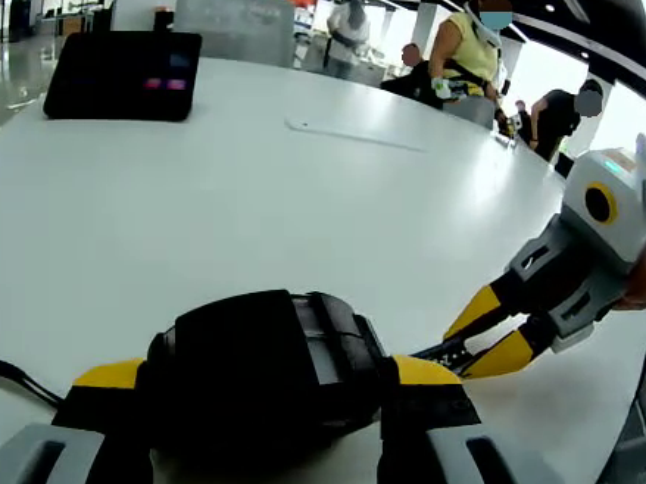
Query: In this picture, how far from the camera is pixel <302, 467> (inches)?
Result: Approximately 4.9 inches.
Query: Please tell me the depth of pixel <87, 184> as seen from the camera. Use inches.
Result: Around 8.8 inches.
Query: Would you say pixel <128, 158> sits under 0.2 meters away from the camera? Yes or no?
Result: No
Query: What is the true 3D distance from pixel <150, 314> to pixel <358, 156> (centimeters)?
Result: Somewhere around 36.9 centimeters.
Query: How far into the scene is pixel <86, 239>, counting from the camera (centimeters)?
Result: About 18.0 centimeters.
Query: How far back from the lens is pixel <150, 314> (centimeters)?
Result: Approximately 16.1 centimeters.
